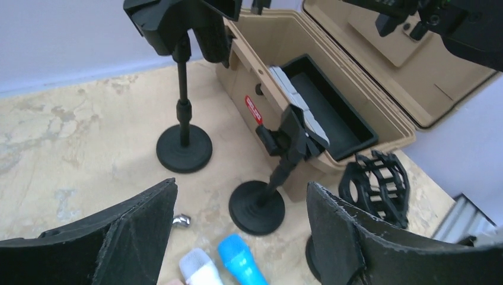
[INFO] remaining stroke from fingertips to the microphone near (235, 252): 5.4 cm
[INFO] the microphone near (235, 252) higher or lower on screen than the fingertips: Lower
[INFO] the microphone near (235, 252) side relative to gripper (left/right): Left
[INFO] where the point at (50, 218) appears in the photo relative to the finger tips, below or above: Below
